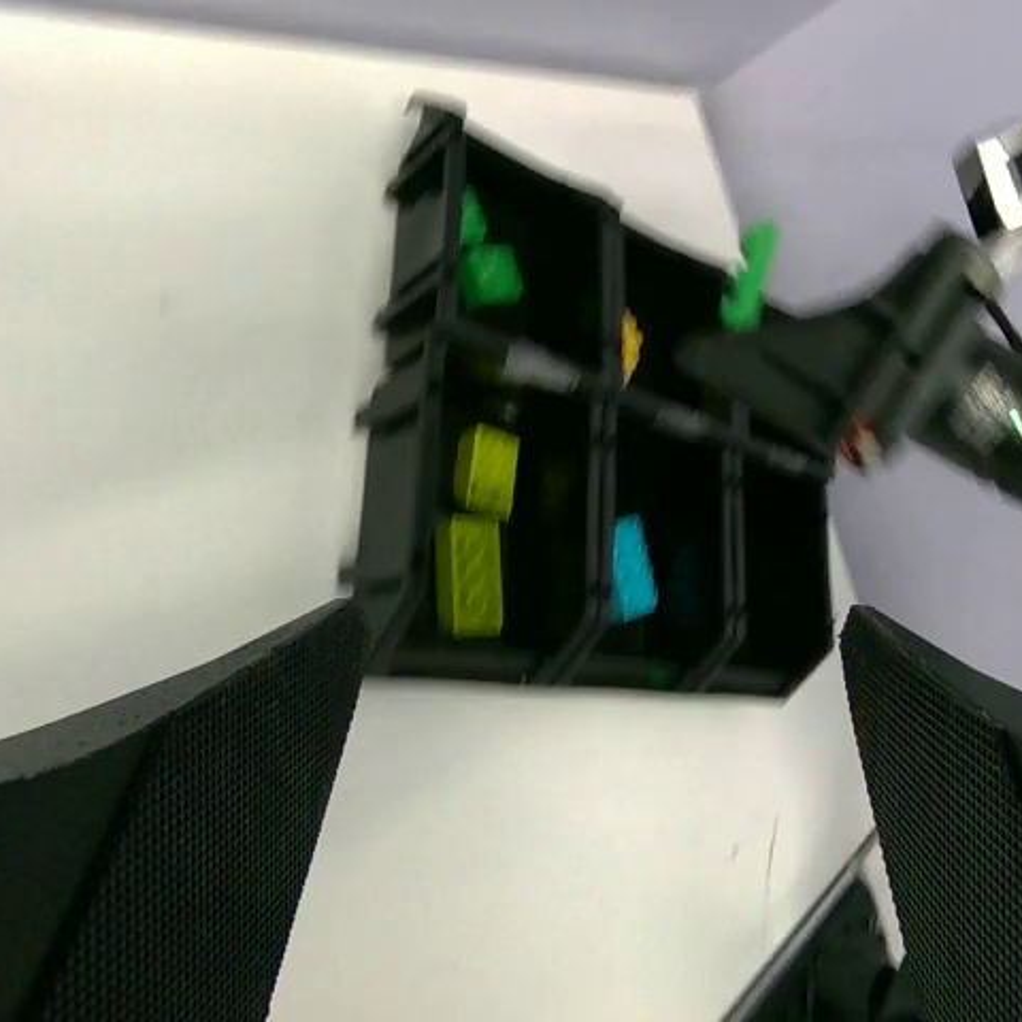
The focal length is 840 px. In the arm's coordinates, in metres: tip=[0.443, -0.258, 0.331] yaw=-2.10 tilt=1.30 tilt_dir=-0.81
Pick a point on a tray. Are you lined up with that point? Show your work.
Tray: at (392, 426)
Going straight down, the gripper lands at: (125, 705)
Error right in the image ~ 0.094 m
Error up in the image ~ 0.151 m
Image right, in the arm's axes = (cos(yaw), sin(yaw)) = (cos(-2.10), sin(-2.10)) = (-0.505, -0.863)
Image up, in the arm's axes = (-sin(yaw), cos(yaw)) = (0.863, -0.505)
Move = error right * image right + error up * image up = 0.094 * (-0.505, -0.863) + 0.151 * (0.863, -0.505) = (0.083, -0.157) m
Goal = tip + move = (0.443, -0.258) + (0.083, -0.157) = (0.526, -0.415) m
Distance to move = sqrt(0.083**2 + (-0.157)**2) = 0.178 m
Lined up (within 0.02 m)? 0.178 >= 0.02, so no
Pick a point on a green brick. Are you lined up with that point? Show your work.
Green brick: at (754, 267)
Going straight down, the gripper lands at: (125, 705)
Error right in the image ~ 0.147 m
Error up in the image ~ 0.177 m
Image right, in the arm's axes = (cos(yaw), sin(yaw)) = (cos(-2.10), sin(-2.10)) = (-0.505, -0.863)
Image up, in the arm's axes = (-sin(yaw), cos(yaw)) = (0.863, -0.505)
Move = error right * image right + error up * image up = 0.147 * (-0.505, -0.863) + 0.177 * (0.863, -0.505) = (0.079, -0.216) m
Goal = tip + move = (0.443, -0.258) + (0.079, -0.216) = (0.522, -0.474) m
Distance to move = sqrt(0.079**2 + (-0.216)**2) = 0.230 m
Lined up (within 0.02 m)? 0.230 >= 0.02, so no
